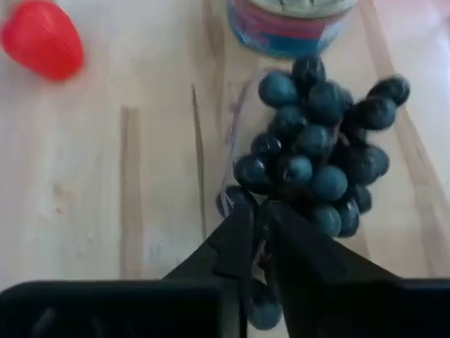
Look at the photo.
Input: distance camera the small red tomato seen at <38, 38>
Give it in inches. Leave out the unit.
Output: 6.6
Input: Camera-to-round tin can seen at <289, 28> range (inches)? Leave out the unit.
Output: 6.7
Input: width check, the dark fruit seen at <278, 95> vs 1.1 inches: is it wider
Write 1 for yes and 0 for no.
Output: 0
Input: How far off is the dark fruit seen at <278, 95> from whoever took this picture (inches)? Leave out the unit.
Output: 5.9
